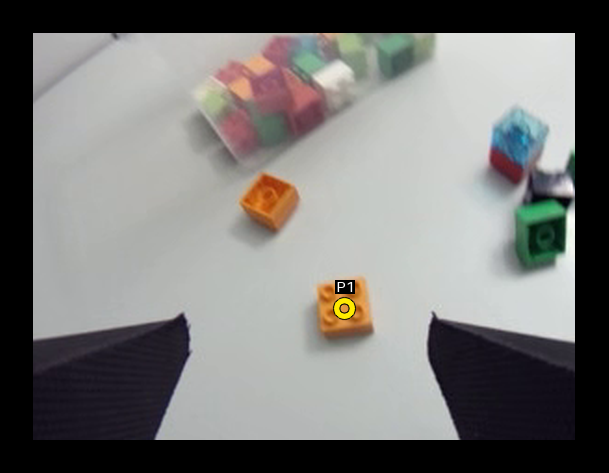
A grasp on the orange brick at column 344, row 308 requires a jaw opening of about 32 millimetres.
